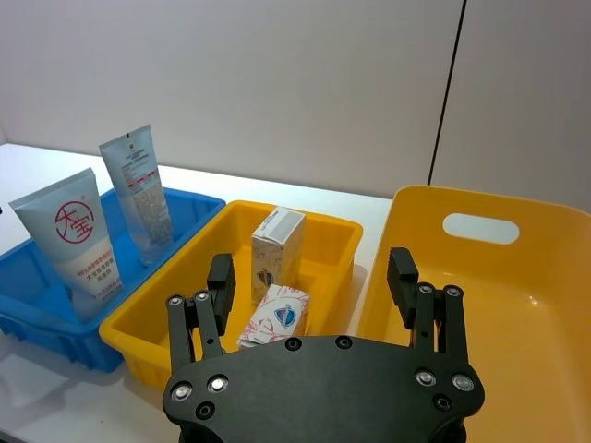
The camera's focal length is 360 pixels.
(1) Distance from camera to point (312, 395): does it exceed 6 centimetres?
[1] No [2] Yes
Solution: 2
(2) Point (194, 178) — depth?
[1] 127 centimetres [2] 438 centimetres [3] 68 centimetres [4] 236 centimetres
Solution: 3
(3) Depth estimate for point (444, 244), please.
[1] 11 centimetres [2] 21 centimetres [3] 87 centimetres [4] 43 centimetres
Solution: 4
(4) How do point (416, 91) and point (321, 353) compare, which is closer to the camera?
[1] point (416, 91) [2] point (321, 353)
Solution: 2
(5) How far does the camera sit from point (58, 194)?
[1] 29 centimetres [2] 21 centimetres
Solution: 1
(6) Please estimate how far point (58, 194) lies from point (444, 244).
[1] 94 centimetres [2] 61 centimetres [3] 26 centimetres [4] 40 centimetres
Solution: 4
